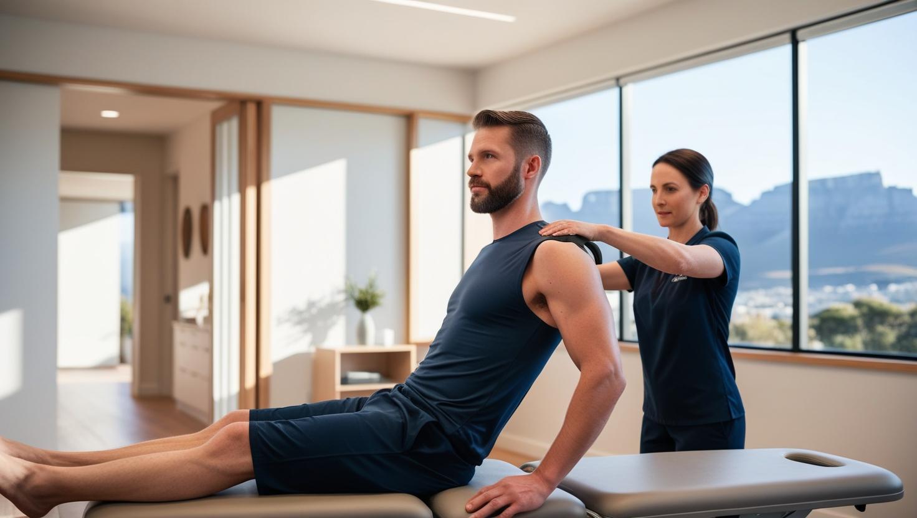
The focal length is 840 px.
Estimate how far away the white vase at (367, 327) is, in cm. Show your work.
Endpoints: (366, 312), (366, 346)
Real span ≈ 20.3 cm
Apparent span = 346 - 312 = 34 px
Depth = focal length · real span / apparent span = 840 · 20.3 / 34 = 501.5 cm
